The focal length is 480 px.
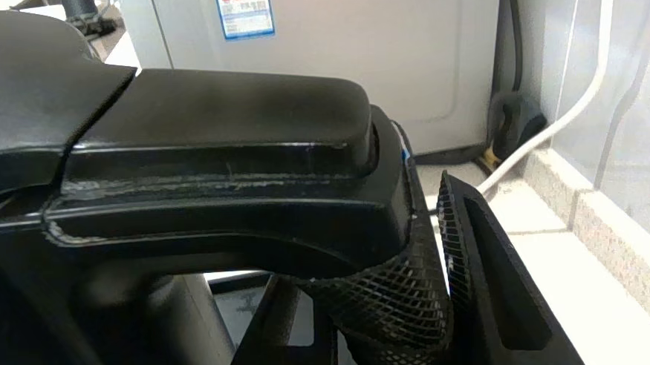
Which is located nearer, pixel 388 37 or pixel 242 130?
pixel 242 130

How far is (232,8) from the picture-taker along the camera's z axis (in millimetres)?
419

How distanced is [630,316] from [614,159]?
0.412 ft

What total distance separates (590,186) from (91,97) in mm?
433

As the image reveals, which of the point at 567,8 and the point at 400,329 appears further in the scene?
the point at 567,8

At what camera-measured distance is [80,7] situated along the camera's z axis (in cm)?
132.7

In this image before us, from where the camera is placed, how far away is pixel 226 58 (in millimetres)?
441

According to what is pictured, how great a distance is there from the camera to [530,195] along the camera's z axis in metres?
0.478

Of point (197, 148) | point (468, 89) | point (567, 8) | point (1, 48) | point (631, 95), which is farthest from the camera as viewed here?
point (468, 89)

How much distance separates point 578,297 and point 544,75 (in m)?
0.217

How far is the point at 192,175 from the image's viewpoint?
0.214 feet

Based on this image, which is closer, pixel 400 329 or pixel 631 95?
pixel 400 329

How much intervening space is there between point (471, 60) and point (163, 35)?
28.6 cm

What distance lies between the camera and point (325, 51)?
0.450 m

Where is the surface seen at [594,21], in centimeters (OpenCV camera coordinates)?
(21.8, -13.0, 38.1)

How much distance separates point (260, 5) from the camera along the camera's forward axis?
0.421 meters

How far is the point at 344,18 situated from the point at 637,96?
0.806ft

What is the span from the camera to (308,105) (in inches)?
2.89

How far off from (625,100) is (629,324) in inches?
6.70

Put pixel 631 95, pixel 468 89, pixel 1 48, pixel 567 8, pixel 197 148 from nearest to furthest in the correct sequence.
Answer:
pixel 197 148, pixel 1 48, pixel 631 95, pixel 567 8, pixel 468 89

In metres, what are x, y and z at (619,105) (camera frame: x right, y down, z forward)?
(0.231, -0.060, 0.365)

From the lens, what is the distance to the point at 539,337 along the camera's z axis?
0.074 m

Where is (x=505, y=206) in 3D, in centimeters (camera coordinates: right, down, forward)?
(18.1, 2.4, 46.8)
